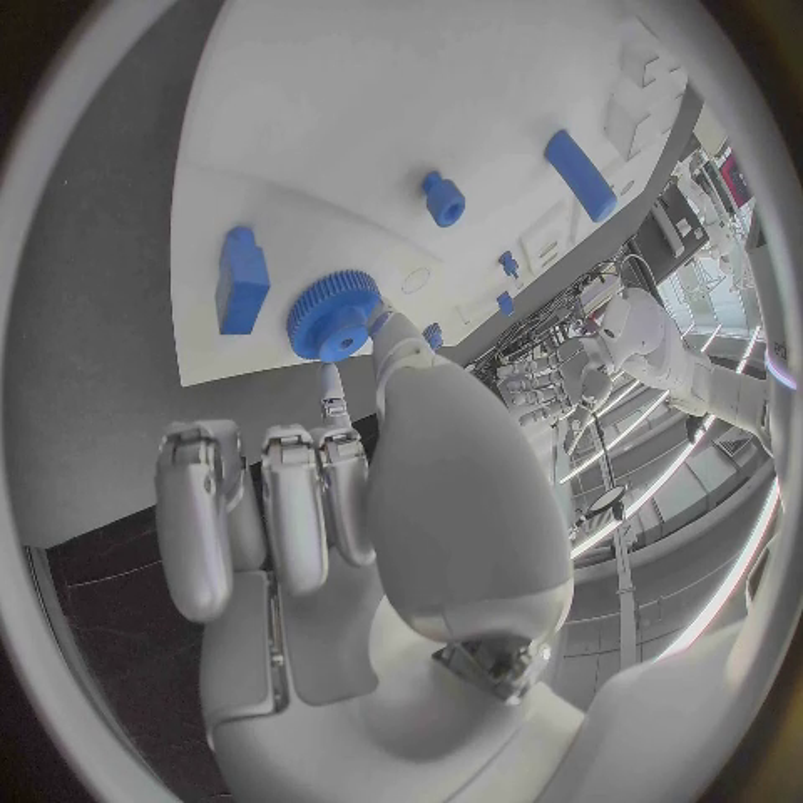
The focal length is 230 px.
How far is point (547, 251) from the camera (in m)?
0.196
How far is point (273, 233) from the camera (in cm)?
7.1
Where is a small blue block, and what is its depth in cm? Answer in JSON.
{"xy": [243, 278], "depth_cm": 5.4}
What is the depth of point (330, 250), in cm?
9.5
